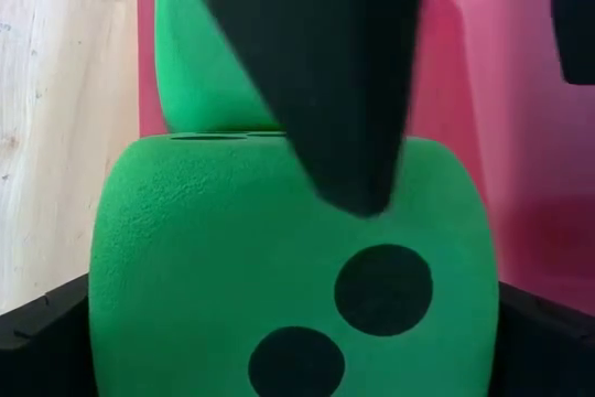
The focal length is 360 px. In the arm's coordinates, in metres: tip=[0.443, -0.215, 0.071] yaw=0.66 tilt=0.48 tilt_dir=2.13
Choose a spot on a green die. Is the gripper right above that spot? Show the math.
Green die: pixel (268, 297)
Spot straight below the gripper: (278, 264)
Error right in the picture: about -0.009 m
Error up in the picture: about -0.003 m
Picture right, in the arm's axes = (cos(yaw), sin(yaw)) = (cos(0.66), sin(0.66)) = (0.790, 0.613)
Picture up, in the arm's axes = (-sin(yaw), cos(yaw)) = (-0.613, 0.790)
Move = error right * picture right + error up * picture up = -0.009 * (0.790, 0.613) + (-0.003) * (-0.613, 0.790) = (-0.005, -0.008) m
Goal = tip + move = (0.443, -0.215) + (-0.005, -0.008) = (0.438, -0.223) m
Length of the move = sqrt((-0.005)^2 + (-0.008)^2) = 0.009 m
Lined up (within 0.02 m)? 0.009 < 0.02, so yes
